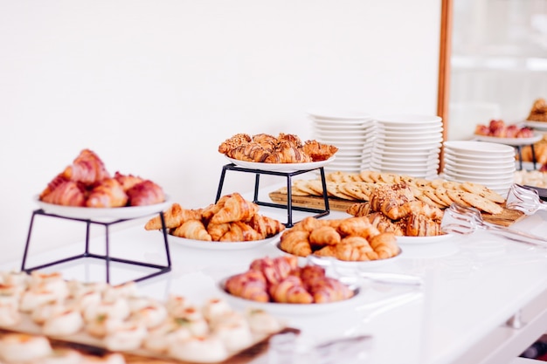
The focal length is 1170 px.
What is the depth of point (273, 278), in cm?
196.5
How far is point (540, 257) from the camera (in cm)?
239.2
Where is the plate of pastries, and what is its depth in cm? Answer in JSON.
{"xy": [287, 288], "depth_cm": 192.7}
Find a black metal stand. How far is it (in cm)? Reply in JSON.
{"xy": [93, 255], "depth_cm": 224.0}
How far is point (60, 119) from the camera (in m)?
2.38
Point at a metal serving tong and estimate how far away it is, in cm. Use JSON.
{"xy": [365, 274], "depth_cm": 212.3}
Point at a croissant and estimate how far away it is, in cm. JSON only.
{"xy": [173, 217], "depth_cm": 235.0}
